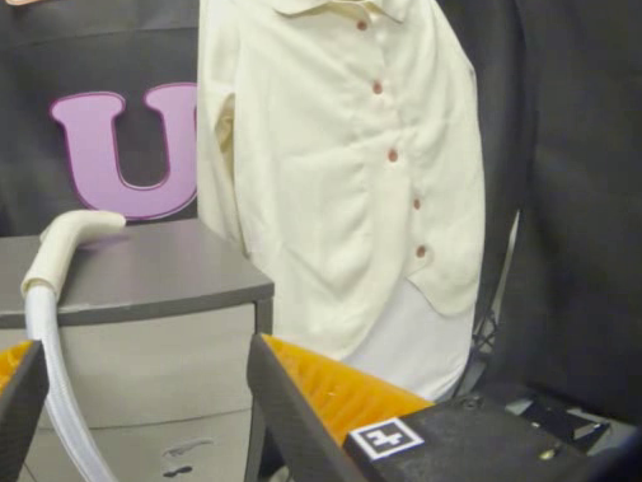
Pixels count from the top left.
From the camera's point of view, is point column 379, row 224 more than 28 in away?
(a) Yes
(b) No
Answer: (b)
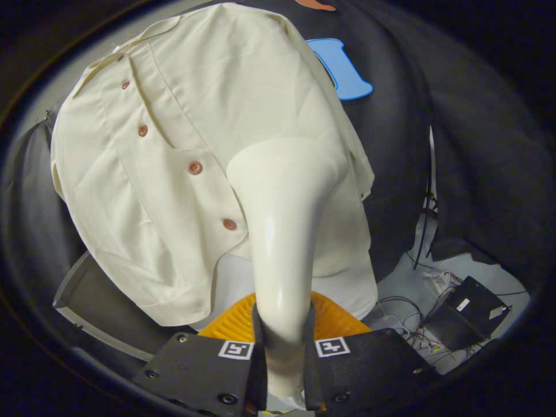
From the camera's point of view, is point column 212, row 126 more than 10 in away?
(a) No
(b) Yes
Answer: (a)
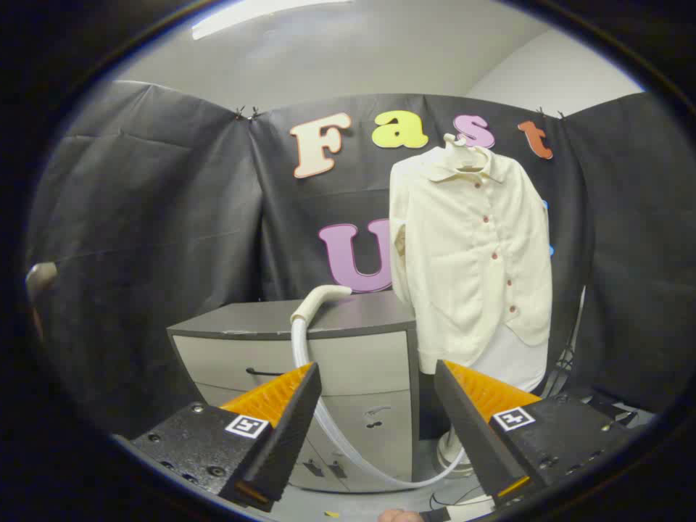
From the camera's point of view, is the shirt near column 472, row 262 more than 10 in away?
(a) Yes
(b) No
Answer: (a)
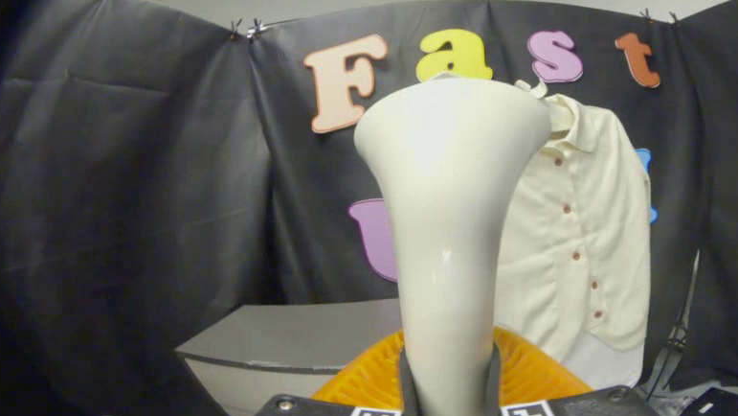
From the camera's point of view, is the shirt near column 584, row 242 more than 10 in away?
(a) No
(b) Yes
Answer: (b)
